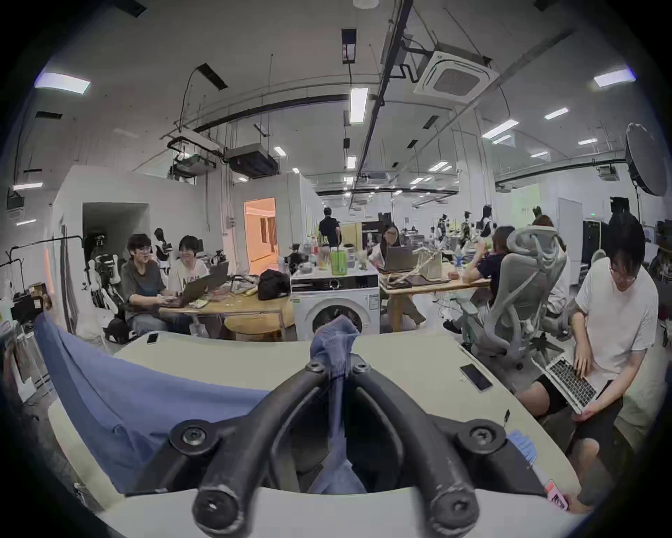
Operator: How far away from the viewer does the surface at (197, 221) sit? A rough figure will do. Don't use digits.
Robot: sixteen feet
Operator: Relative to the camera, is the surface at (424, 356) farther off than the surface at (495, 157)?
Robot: no
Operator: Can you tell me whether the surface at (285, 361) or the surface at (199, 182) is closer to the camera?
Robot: the surface at (285, 361)
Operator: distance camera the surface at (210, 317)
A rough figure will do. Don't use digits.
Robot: five feet
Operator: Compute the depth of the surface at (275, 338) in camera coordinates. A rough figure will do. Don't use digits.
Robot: five feet
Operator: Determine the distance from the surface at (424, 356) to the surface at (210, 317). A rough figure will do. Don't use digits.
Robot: six feet
